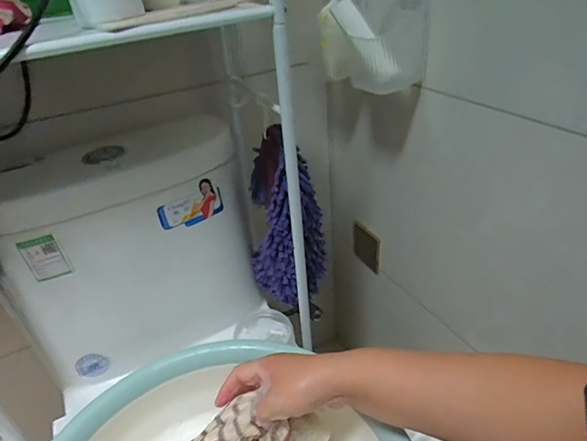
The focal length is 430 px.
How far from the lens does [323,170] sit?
3.443ft

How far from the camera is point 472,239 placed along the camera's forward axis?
0.895m

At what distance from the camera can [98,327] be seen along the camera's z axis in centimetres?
69.3

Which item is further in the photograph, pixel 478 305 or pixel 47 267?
pixel 478 305

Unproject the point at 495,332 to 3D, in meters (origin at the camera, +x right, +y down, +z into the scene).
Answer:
(0.491, 0.273, 1.041)

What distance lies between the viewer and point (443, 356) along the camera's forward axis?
36.9cm

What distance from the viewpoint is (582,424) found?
294 millimetres

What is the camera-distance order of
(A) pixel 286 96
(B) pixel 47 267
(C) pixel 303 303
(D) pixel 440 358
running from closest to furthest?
(D) pixel 440 358 < (A) pixel 286 96 < (B) pixel 47 267 < (C) pixel 303 303

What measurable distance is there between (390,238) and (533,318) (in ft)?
1.169

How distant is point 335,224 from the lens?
114.2cm

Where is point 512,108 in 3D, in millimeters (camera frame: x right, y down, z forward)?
(264, -134, 515)

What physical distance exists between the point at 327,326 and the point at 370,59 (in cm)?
92.8

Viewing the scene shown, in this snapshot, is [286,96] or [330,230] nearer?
[286,96]

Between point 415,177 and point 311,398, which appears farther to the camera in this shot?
point 415,177

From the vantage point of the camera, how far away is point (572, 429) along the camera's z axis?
0.298m

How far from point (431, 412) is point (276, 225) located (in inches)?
15.10

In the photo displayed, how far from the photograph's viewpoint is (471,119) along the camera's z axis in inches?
23.95

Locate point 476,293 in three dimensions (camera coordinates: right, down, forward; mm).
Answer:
(433, 174, 1010)

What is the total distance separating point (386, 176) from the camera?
893 millimetres

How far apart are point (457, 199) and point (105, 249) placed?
0.629m

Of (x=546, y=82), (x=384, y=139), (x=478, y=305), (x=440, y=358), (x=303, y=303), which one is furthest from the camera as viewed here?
(x=478, y=305)

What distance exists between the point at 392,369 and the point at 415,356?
0.023 meters

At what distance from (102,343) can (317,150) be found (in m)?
0.614
